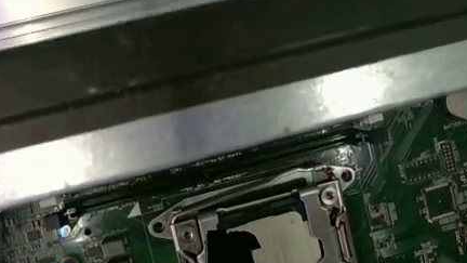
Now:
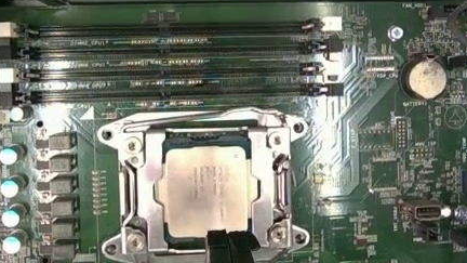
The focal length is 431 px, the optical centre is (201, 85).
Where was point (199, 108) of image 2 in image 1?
[244, 180]
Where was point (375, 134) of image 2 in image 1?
[422, 164]
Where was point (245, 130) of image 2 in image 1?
[296, 192]
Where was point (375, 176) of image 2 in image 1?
[431, 206]
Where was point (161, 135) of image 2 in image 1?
[214, 217]
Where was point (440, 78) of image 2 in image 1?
out of view
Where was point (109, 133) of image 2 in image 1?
[160, 225]
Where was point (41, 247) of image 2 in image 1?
out of view
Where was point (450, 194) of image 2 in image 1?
out of view
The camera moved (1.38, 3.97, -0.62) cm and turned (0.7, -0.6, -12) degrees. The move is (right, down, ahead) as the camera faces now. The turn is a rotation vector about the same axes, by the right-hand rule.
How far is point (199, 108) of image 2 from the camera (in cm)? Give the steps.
In image 1: (244, 180)
Lens distortion: small
With the camera's turn undone = (244, 180) rotated by (-0.7, 0.6, 12) degrees = (227, 193)
Parallax in y = 193 - 108 = 85 px
Pixels from centre = 193 - 85 = 108 px
Depth = (focal length * move down - pixels from centre * move ahead) / parallax = (431 * 3.97 - 108 * (-0.62)) / 85 = (1711.07 - (-66.96)) / 85 = 1778.03 / 85 = 20.9 cm
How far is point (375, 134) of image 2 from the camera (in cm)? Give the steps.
In image 1: (422, 164)
Lens distortion: small
With the camera's turn undone = (422, 164) rotated by (-0.7, 0.6, 12) degrees = (406, 215)
Parallax in y = 215 - 134 = 81 px
Pixels from centre = 215 - 85 = 130 px
Depth = (focal length * move down - pixels from centre * move ahead) / parallax = (431 * 3.97 - 130 * (-0.62)) / 81 = (1711.07 - (-80.6)) / 81 = 1791.67 / 81 = 22.1 cm
